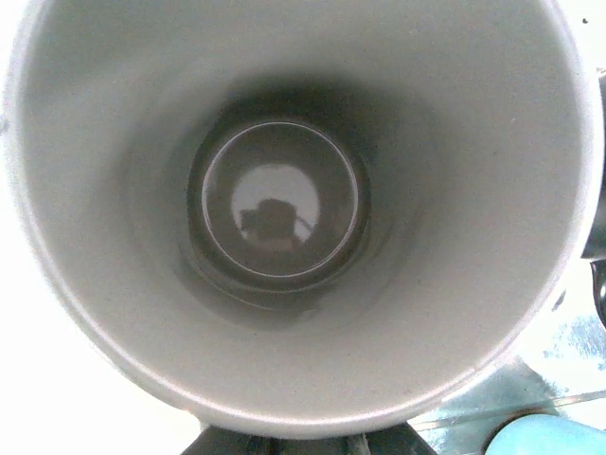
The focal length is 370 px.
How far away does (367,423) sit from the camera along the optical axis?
5.1 cm

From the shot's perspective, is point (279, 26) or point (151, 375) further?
point (279, 26)

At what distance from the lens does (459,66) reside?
7.6cm

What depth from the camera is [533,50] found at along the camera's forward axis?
0.06m

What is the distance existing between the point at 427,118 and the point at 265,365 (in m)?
0.07

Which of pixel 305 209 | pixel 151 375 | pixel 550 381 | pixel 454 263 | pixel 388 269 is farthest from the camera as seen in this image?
pixel 550 381

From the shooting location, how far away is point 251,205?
152 mm

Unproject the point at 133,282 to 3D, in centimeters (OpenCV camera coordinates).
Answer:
(-3.2, 1.0, 7.0)

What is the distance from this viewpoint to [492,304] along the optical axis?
0.203ft

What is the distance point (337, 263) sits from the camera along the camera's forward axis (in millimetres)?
153

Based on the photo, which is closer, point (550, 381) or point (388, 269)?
point (388, 269)

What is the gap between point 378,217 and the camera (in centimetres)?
13.7

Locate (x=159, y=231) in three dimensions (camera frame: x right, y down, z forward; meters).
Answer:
(-0.038, 0.001, 0.099)

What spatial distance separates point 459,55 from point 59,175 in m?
0.08

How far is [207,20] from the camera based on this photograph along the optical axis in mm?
78

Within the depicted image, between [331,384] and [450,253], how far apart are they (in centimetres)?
4.1

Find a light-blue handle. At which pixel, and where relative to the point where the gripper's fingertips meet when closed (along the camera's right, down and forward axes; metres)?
[543, 439], offset (0.105, 0.059, 0.065)

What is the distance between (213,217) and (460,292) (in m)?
0.10

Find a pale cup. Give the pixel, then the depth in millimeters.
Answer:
(114, 237), 73 millimeters
